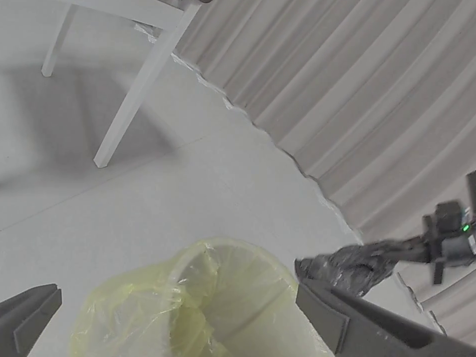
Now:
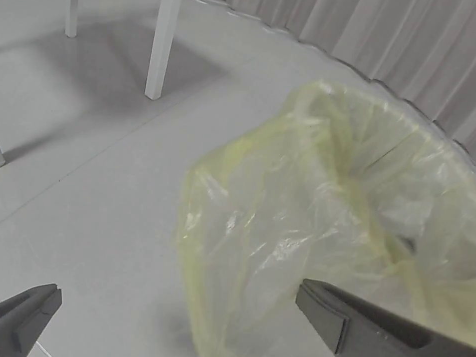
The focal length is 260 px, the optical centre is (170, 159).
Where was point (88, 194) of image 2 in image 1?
[22, 249]
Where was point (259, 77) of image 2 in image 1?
[202, 159]
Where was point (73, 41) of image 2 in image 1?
[46, 82]
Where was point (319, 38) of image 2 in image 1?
[272, 127]
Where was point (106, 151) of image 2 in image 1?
[46, 212]
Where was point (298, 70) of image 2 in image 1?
[240, 157]
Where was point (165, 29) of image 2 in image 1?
[124, 116]
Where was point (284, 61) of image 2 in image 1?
[231, 145]
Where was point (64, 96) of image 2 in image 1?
[22, 144]
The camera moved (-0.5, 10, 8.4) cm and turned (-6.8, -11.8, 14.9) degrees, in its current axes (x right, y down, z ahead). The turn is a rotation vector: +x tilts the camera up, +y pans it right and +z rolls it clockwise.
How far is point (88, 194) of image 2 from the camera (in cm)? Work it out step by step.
Match in image 1: (22, 249)
Lens distortion: too large to triangulate
Estimated depth ~ 36.3 cm
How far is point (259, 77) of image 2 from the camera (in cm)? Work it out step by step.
Match in image 1: (202, 159)
Lens distortion: too large to triangulate
Estimated depth ~ 75.3 cm
